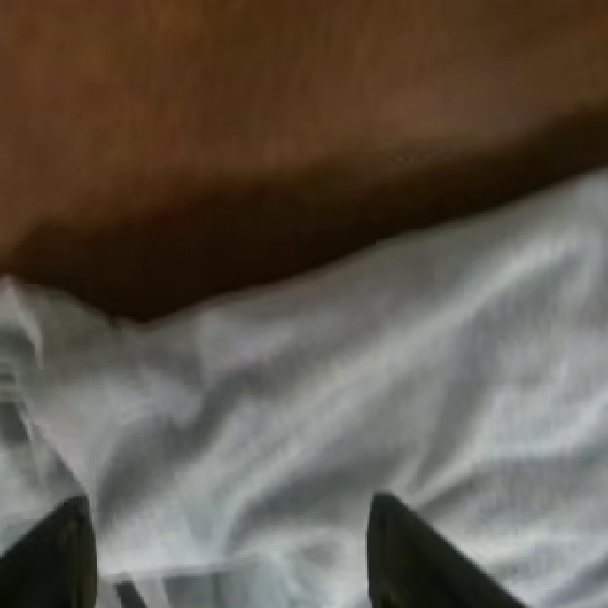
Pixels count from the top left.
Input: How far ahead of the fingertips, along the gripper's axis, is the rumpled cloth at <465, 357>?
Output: Around 0.06 m forward.
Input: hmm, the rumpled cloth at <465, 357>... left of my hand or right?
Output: Right for the rumpled cloth at <465, 357>.
